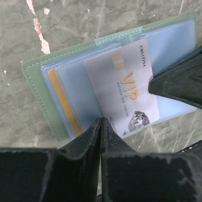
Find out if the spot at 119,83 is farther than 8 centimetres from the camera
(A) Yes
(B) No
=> (A) Yes
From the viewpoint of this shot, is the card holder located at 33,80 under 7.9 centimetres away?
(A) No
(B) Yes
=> (A) No
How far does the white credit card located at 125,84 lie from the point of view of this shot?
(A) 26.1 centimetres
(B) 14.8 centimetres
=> (B) 14.8 centimetres
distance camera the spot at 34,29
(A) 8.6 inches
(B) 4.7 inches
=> (B) 4.7 inches
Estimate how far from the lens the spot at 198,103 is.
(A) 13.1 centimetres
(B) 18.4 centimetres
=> (A) 13.1 centimetres
